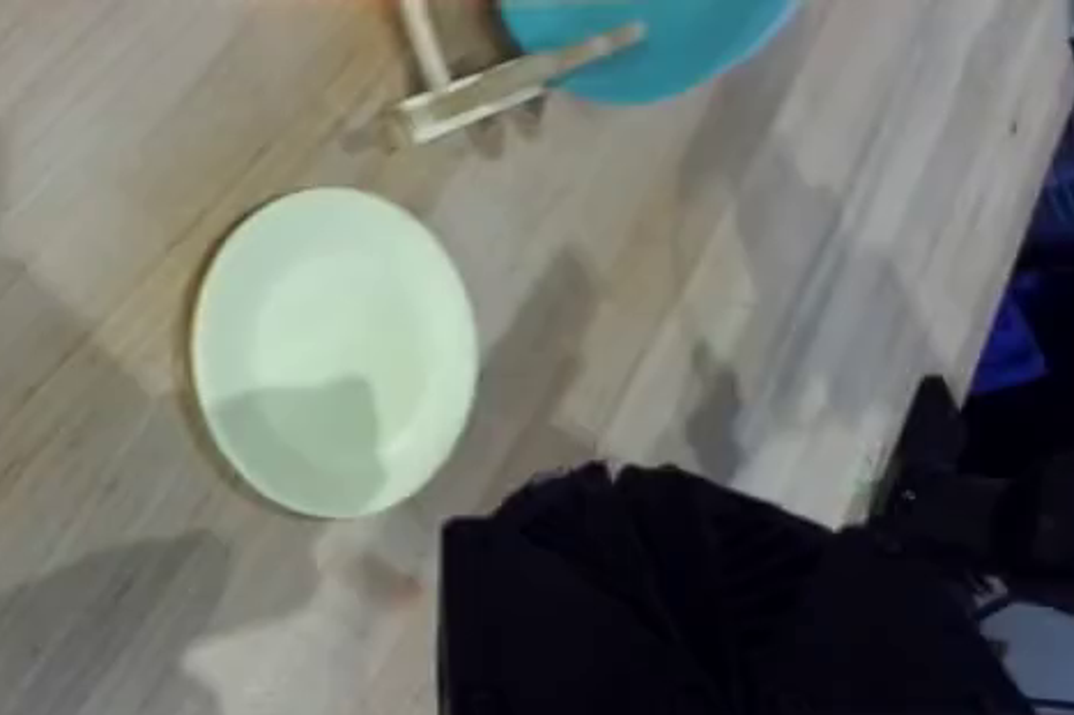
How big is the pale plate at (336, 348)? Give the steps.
True size ≈ 11.5 cm
Edges: (333, 187), (333, 518)
Size in the image = 518 - 187 = 331 px
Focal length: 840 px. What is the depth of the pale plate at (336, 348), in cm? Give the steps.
Depth = focal length × true size / size in the image = 840 × 11.5 / 331 = 29.2 cm
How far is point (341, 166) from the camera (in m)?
0.298
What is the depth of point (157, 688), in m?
0.264
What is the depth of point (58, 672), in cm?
24.6
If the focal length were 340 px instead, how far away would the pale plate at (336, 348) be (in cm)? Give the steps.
Depth = focal length × true size / size in the image = 340 × 11.5 / 331 = 11.8 cm
